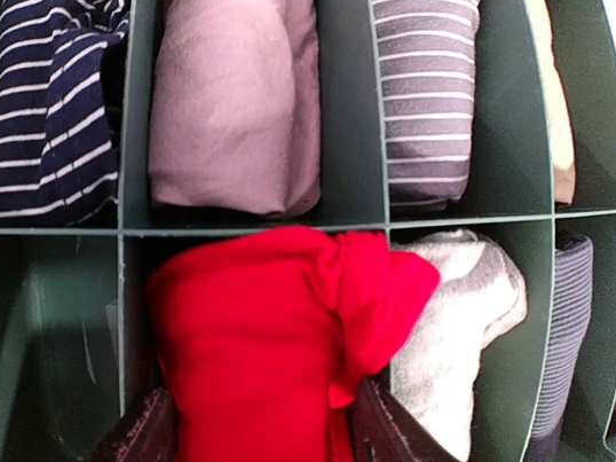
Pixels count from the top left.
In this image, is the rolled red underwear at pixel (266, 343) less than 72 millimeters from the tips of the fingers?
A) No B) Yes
B
